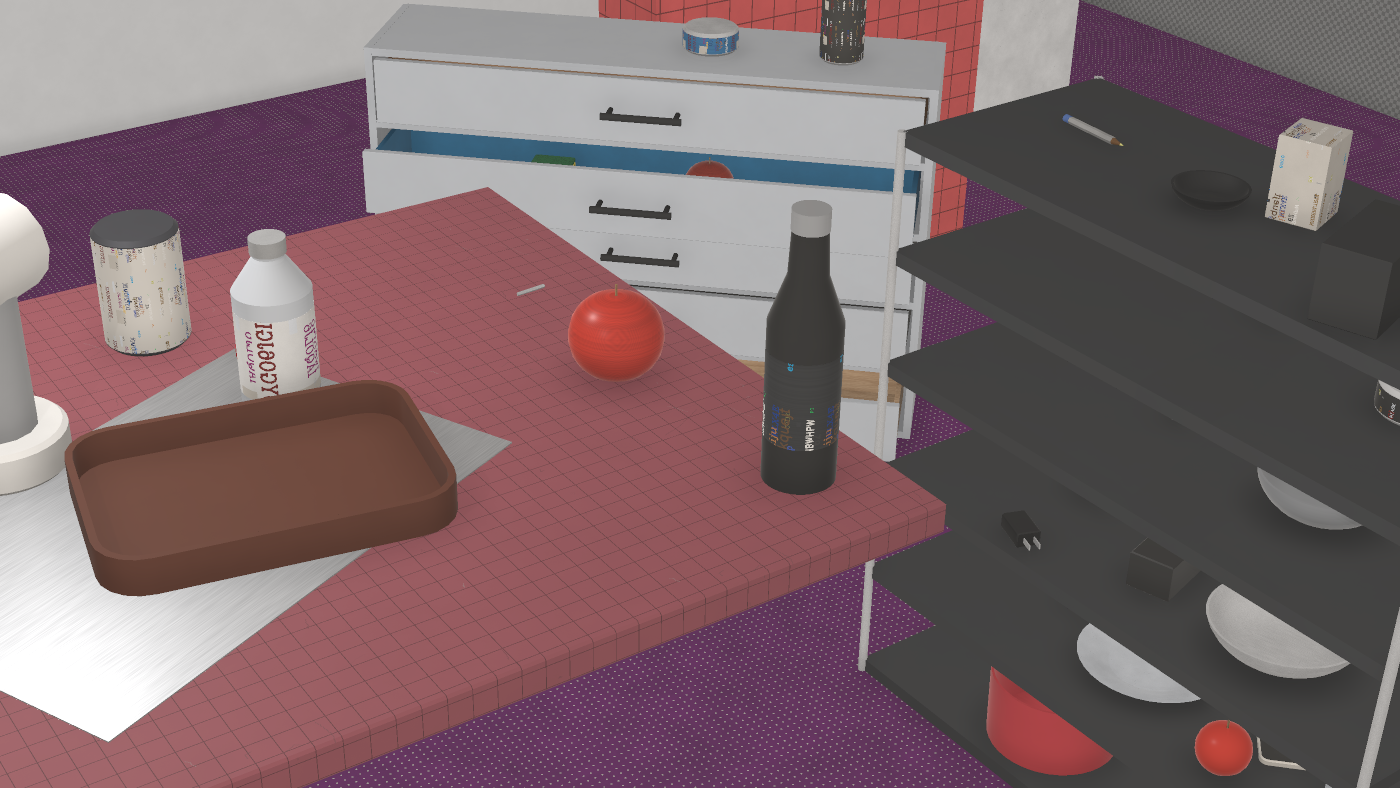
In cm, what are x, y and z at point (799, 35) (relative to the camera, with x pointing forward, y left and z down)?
(304.2, -15.4, -55.5)

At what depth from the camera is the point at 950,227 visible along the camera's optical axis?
3706mm

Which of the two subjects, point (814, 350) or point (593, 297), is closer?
point (814, 350)

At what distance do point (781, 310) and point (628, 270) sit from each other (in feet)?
5.244

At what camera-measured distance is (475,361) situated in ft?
5.618

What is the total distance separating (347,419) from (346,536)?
0.191 m

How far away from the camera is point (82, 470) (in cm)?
153.1

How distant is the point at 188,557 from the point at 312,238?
1.933ft

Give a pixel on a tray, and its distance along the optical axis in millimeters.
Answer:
(257, 486), 1523 millimeters

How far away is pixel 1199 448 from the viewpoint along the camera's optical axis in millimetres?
2221

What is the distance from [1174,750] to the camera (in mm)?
2224

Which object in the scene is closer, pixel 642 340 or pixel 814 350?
pixel 814 350

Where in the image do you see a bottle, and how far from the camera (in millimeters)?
(274, 321), 1574 millimeters

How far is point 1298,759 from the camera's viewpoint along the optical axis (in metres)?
2.002

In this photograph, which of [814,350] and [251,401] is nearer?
[814,350]

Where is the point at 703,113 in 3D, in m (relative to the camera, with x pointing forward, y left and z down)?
(2.908, -0.005, -0.415)

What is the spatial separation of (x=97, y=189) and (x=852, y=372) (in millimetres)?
1652

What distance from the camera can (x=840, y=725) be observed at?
251.2 cm

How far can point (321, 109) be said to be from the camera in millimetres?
4315
